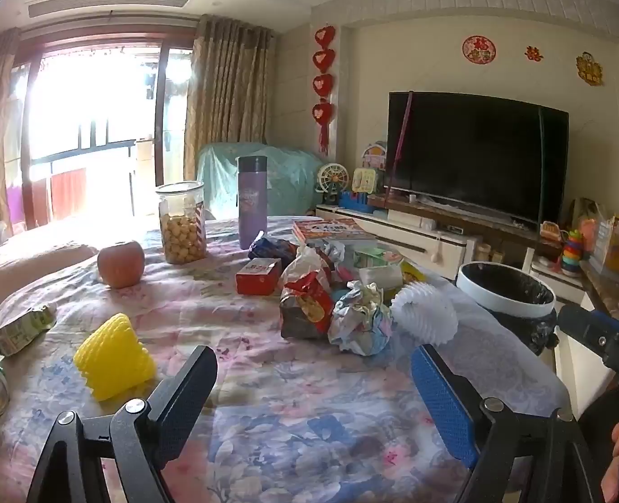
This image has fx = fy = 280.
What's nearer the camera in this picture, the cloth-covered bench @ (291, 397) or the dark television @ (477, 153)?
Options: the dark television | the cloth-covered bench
the cloth-covered bench

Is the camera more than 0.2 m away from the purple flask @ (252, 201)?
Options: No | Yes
Yes

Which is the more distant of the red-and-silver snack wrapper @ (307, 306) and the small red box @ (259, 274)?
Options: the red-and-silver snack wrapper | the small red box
the small red box

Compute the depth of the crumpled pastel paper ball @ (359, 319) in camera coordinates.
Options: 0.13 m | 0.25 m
0.25 m

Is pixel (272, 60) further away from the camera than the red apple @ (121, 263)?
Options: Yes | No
Yes

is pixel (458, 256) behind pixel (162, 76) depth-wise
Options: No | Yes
No

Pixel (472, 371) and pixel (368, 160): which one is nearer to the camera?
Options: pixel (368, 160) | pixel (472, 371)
pixel (472, 371)

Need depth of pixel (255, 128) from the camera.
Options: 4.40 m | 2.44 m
2.44 m

